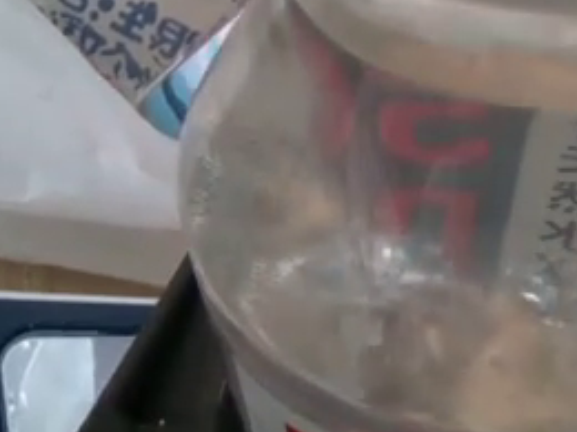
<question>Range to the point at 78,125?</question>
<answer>It's roughly 24.0 centimeters from the lens.</answer>
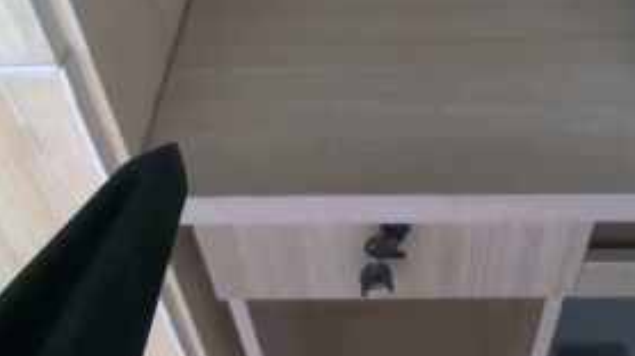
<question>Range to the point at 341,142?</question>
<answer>It's roughly 51.8 centimeters from the lens.</answer>
